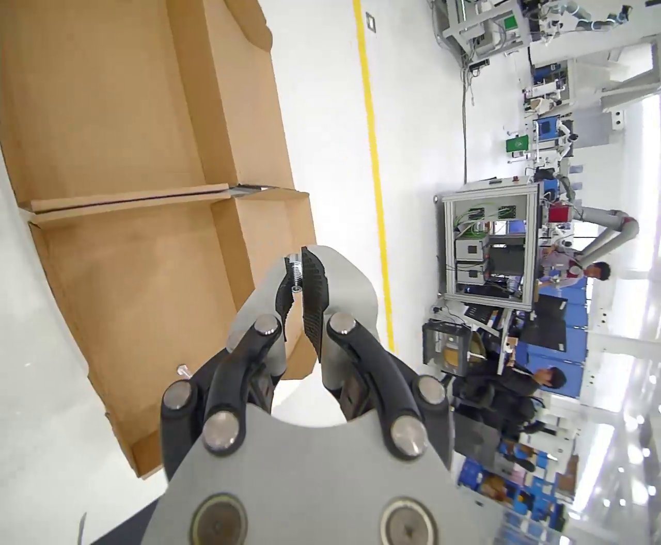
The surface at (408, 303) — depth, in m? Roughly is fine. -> Roughly 2.42 meters.
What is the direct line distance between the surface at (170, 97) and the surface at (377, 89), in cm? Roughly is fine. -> That's roughly 199 centimeters.
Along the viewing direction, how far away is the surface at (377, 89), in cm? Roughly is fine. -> It's about 186 centimeters away.
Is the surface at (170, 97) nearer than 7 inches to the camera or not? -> No.
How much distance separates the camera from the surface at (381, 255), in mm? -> Roughly 2032 millimeters.
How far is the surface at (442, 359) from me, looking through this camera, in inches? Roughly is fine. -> Estimated at 108 inches.
